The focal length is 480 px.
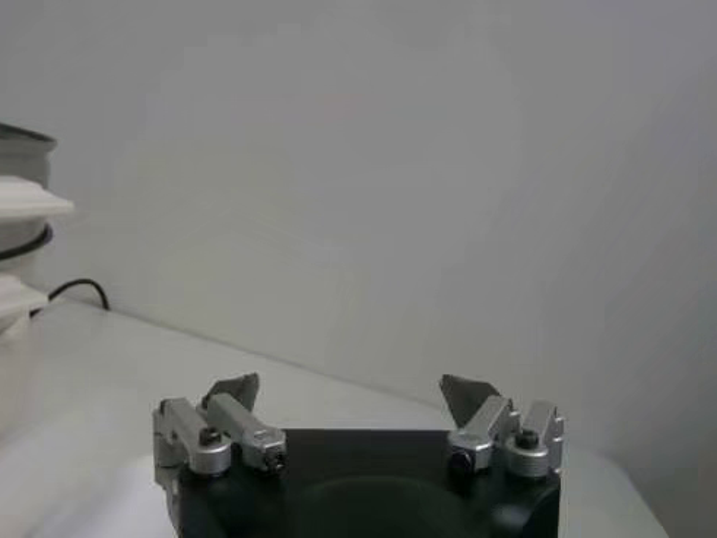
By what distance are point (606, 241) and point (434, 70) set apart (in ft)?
0.814

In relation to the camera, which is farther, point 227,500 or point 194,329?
point 194,329

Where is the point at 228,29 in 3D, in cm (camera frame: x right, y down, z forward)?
(-15.0, -27.3, 53.8)

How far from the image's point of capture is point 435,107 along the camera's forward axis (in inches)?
19.94

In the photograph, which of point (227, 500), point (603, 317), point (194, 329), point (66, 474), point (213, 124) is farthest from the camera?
point (194, 329)

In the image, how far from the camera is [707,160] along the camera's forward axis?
0.471 metres

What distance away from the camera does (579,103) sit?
18.94 inches

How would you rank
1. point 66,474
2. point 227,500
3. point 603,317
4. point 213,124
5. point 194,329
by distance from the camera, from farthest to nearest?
point 194,329 > point 213,124 > point 603,317 > point 66,474 > point 227,500

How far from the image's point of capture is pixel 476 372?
551mm

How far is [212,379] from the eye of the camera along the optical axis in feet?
1.668

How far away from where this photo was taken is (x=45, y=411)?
386 mm

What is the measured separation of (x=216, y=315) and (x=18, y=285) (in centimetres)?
31.5

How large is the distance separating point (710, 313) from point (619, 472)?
0.188 metres

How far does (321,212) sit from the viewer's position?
0.549 metres

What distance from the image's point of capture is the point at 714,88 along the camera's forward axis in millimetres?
460

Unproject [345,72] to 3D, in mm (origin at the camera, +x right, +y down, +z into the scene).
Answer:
(-15, -214, 520)

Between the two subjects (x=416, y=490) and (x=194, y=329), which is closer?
(x=416, y=490)

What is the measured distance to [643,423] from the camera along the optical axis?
528 mm

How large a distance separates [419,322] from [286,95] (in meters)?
0.298

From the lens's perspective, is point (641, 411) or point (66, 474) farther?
point (641, 411)

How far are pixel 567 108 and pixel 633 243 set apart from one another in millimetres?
150

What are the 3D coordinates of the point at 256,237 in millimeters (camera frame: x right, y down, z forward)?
(-124, -38, 569)

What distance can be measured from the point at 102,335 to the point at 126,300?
0.081 m
